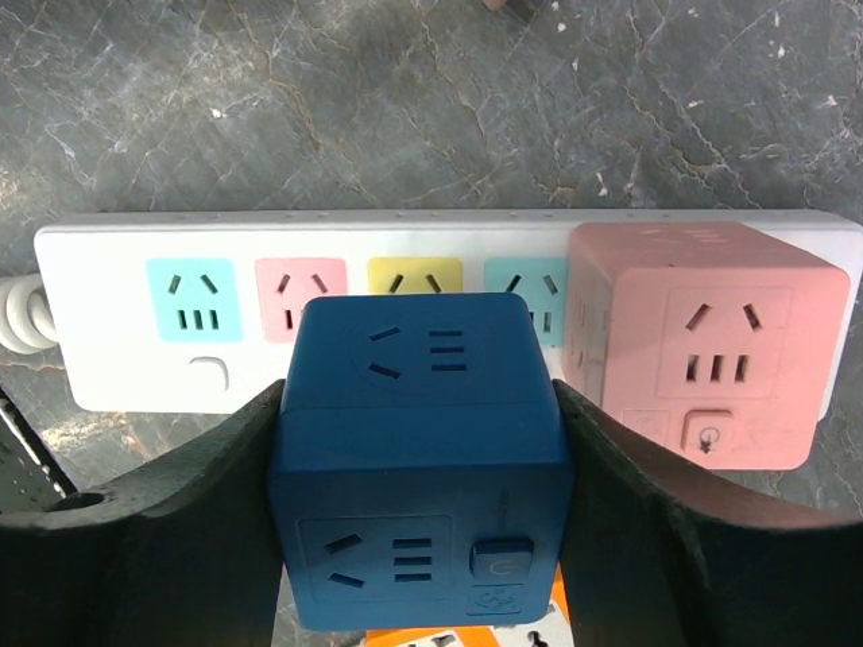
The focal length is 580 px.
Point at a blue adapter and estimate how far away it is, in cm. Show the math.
Pixel: (421, 472)
Opposite edges: (271, 465), (570, 457)
Apparent span = sqrt((570 - 271)^2 + (465 - 457)^2) = 299 px
True span ≈ 5.5 cm
Distance from the camera = focal length * true span / apparent span = 580 * 5.5 / 299 = 10.7 cm
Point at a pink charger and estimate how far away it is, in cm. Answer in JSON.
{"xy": [707, 306], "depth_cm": 14.7}
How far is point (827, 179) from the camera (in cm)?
21.7
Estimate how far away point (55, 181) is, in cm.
23.8
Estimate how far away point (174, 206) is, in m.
0.238
